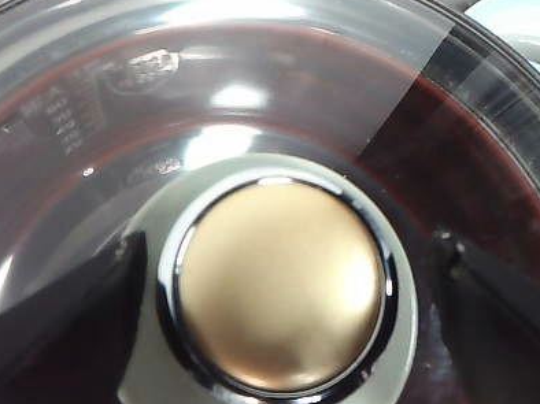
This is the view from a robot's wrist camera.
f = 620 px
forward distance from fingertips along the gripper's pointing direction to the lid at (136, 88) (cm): 10
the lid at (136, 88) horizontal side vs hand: left
